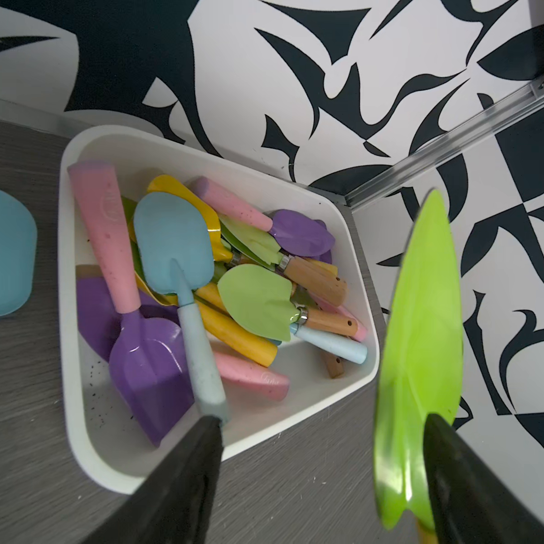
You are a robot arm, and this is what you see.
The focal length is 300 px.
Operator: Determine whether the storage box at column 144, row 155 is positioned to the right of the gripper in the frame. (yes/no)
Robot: no
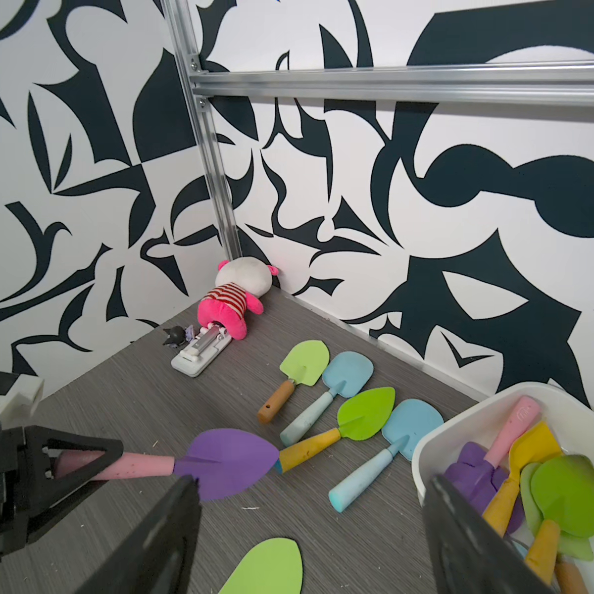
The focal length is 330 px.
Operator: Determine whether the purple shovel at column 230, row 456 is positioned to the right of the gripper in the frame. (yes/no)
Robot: no
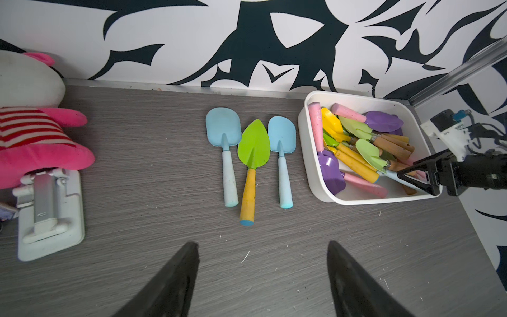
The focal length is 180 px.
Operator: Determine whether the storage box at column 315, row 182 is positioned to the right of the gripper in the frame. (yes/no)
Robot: yes
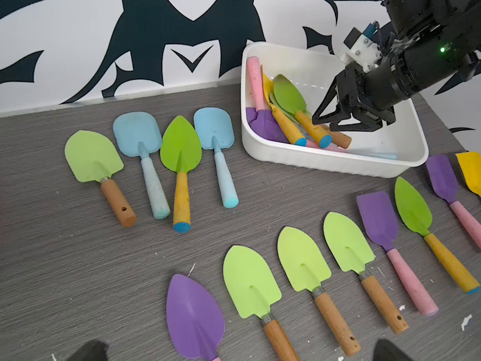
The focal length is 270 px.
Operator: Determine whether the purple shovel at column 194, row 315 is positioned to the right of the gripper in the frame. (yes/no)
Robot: no
